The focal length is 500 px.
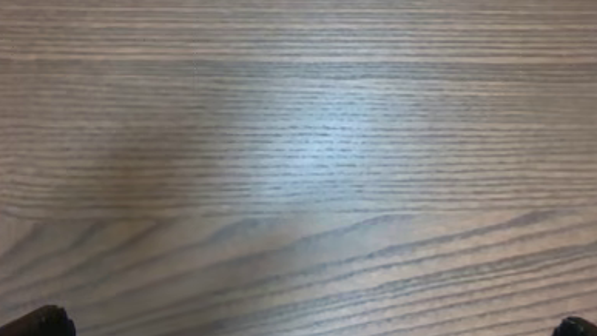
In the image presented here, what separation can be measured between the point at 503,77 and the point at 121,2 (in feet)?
0.769

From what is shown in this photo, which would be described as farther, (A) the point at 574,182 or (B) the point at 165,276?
(A) the point at 574,182

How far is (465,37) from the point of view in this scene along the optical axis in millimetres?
308

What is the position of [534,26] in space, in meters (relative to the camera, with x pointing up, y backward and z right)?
(0.091, -0.314, 0.152)

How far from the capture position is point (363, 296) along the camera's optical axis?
29.9 cm

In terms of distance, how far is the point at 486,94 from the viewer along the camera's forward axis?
1.015 feet

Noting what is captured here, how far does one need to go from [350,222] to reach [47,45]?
199mm

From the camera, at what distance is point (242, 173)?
292 mm

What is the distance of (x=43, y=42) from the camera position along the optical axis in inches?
10.99

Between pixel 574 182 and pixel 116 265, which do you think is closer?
pixel 116 265

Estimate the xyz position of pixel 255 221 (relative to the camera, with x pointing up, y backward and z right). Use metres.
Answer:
(-0.031, -0.292, -0.025)

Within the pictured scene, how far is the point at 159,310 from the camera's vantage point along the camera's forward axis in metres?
0.285

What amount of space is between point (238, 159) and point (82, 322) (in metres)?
0.124

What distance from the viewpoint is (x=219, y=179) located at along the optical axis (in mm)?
290

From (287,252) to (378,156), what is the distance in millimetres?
78

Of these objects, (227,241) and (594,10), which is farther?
(594,10)

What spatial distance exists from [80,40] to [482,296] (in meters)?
0.281

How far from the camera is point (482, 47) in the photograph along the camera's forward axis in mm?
309

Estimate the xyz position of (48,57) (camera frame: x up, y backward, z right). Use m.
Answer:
(0.061, -0.280, -0.138)

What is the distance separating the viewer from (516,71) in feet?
1.023

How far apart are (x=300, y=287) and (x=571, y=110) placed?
20.7 cm
